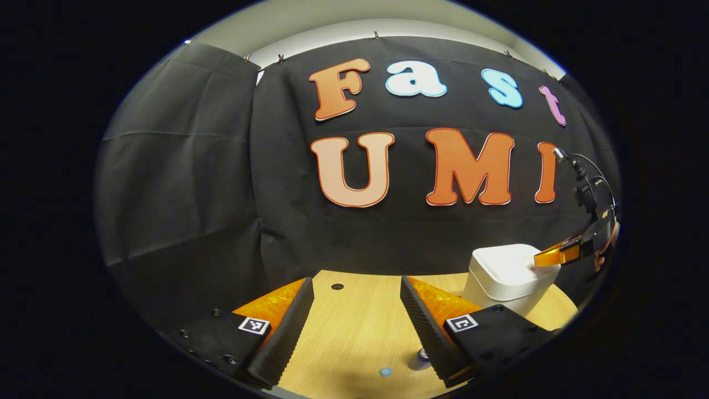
[INFO] pixel 391,333-to-pixel 460,172 depth gap: 15.8 centimetres
[INFO] distance from pixel 459,262 to pixel 460,172: 40.7 centimetres
[INFO] depth at pixel 328,211: 71.8 centimetres
[INFO] pixel 241,95 distance from viewpoint: 57.1 centimetres
[INFO] farther from camera (pixel 383,123 vs pixel 435,301): pixel 383,123
[INFO] viewer distance to pixel 459,262: 59.2 centimetres
[INFO] pixel 391,333 → pixel 328,211 length: 56.0 centimetres
